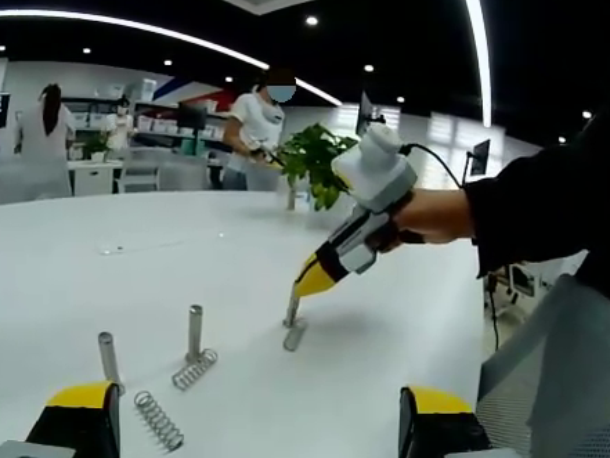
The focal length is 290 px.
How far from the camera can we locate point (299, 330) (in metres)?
0.33

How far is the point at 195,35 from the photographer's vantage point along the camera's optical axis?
326.4cm

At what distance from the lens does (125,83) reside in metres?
4.27

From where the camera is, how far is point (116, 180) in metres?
2.49

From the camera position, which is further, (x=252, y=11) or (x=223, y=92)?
(x=223, y=92)

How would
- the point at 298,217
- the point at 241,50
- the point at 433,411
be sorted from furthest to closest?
the point at 241,50 → the point at 298,217 → the point at 433,411

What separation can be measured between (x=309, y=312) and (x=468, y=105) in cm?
560.6

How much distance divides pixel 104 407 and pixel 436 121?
5.91 m

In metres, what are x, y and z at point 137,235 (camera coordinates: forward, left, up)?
(0.551, 0.354, -0.009)

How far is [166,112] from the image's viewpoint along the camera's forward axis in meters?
4.84

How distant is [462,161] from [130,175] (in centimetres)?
513.6

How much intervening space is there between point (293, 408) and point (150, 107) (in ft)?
18.98

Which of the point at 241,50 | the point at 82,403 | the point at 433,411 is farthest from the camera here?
the point at 241,50

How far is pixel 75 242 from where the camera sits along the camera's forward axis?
17.29 inches

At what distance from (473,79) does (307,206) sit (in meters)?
4.27

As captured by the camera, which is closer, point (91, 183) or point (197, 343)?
point (197, 343)

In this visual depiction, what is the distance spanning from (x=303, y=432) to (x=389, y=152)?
0.26m

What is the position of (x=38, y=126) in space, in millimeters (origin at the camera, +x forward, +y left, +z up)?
(1421, 1962, 859)

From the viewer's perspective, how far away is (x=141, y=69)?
4.45m

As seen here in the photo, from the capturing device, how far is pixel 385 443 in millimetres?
185

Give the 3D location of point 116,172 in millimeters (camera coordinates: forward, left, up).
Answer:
(2537, 1912, 634)

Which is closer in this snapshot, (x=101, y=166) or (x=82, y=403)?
(x=82, y=403)

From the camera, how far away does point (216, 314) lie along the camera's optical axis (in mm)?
332
